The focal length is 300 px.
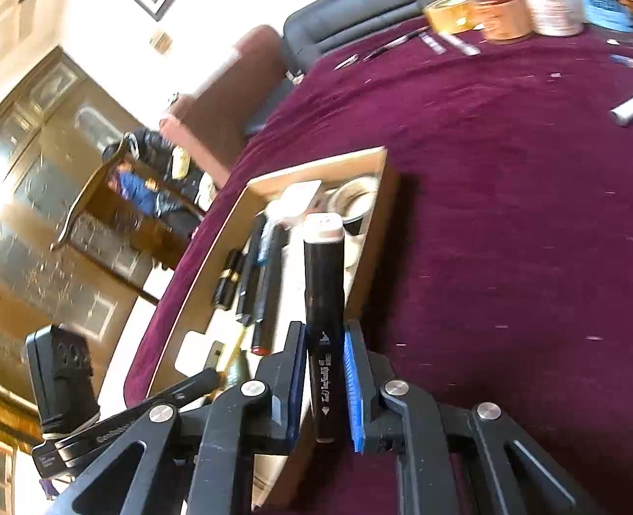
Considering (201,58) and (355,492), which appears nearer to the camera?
(355,492)

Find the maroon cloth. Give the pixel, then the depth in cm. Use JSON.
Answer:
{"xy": [535, 248], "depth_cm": 16.3}

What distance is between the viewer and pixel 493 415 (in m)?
0.062

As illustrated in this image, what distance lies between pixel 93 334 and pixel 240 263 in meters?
3.027

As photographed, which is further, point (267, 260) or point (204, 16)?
point (204, 16)

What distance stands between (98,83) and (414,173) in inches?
149.35

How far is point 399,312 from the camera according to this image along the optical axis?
20.5cm

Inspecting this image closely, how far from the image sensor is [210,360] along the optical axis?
25.7cm

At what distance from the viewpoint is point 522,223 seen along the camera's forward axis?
17.7 centimetres

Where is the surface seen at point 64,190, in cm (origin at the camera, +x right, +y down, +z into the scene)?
(-254.8, -65.2, 221.3)

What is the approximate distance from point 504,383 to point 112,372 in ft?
10.322

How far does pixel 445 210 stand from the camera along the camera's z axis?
22.5 centimetres

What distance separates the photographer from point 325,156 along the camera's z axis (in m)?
0.377

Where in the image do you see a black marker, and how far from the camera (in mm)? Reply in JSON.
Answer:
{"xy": [323, 288], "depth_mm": 108}

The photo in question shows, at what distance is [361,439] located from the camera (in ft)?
0.214

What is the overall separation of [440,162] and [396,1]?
1317 mm

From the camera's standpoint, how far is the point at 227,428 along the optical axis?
0.206ft

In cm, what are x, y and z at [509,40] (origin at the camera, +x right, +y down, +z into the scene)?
(27.0, -30.2, 27.6)

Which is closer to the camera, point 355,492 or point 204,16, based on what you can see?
point 355,492
